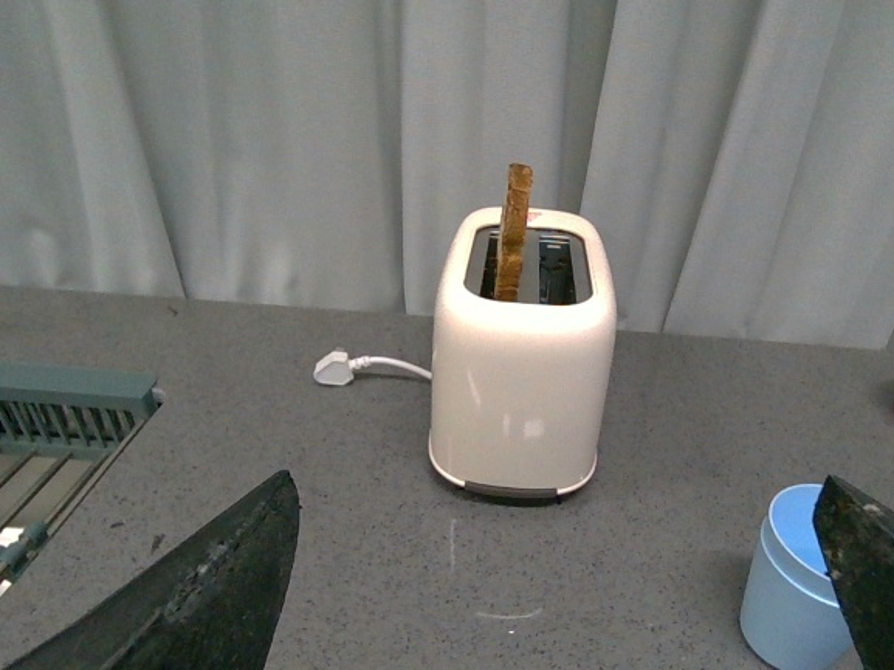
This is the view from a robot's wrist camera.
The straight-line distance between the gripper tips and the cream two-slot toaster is 13 in.
